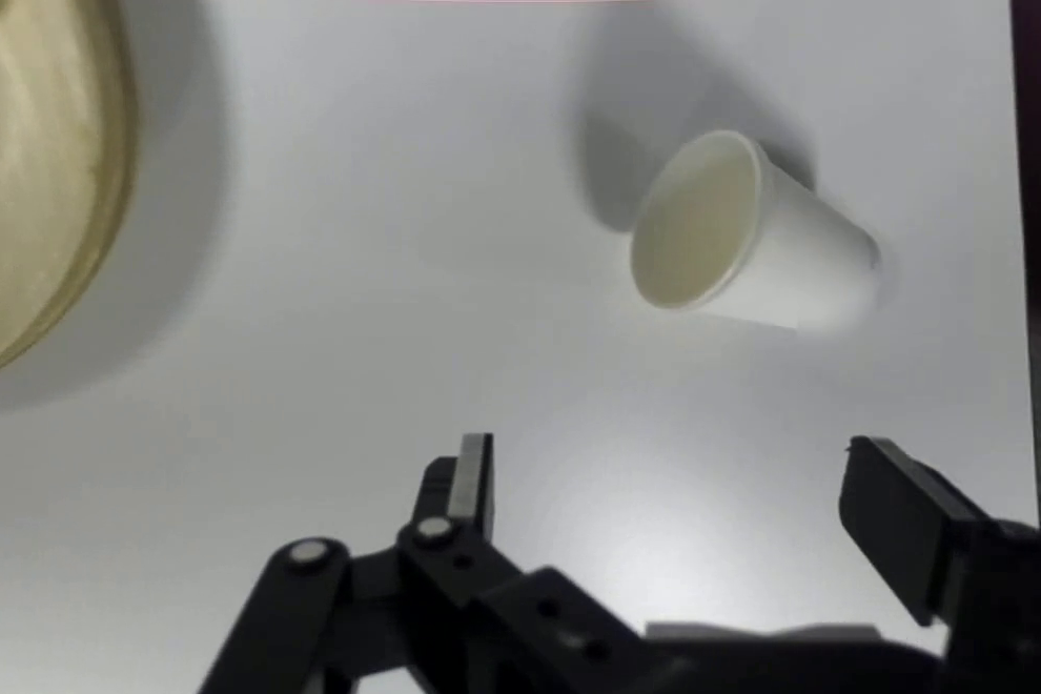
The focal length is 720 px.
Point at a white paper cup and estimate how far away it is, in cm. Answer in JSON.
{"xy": [749, 253], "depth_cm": 28.3}
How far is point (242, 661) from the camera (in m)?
0.088
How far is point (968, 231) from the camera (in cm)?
39.5
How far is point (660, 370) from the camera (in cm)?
38.8
